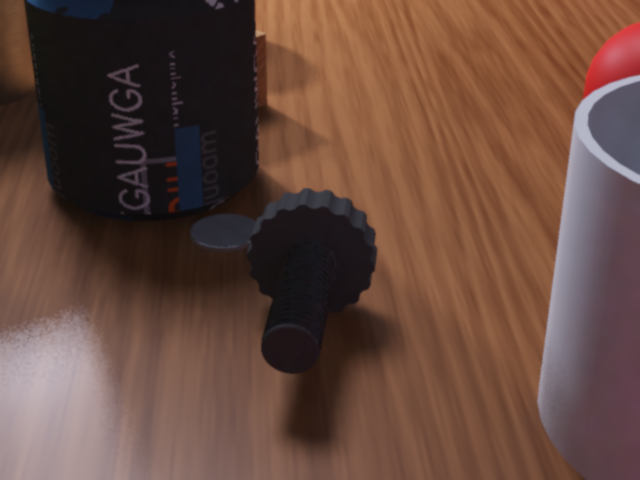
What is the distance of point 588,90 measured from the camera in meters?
0.405

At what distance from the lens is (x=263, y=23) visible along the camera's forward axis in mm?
575

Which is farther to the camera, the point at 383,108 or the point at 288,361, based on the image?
the point at 383,108

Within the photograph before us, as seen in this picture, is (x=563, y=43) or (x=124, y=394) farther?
(x=563, y=43)

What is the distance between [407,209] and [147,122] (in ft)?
0.325

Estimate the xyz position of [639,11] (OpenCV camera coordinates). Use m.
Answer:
(0.179, -0.128, 0.597)

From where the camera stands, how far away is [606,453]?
0.253 m

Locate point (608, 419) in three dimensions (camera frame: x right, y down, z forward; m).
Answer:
(0.068, 0.042, 0.249)

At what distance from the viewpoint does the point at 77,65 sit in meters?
0.346

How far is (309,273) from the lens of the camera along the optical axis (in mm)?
297

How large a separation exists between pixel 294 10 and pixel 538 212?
10.20 inches

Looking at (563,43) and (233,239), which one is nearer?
(233,239)

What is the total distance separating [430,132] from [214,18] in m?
0.132

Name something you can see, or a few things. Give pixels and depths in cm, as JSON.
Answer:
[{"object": "coin", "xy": [222, 232], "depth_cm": 36.6}]

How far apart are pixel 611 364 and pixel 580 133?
5.3 centimetres

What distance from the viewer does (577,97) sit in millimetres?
483

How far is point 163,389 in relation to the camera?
292 mm

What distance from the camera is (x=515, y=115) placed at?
46.4 cm
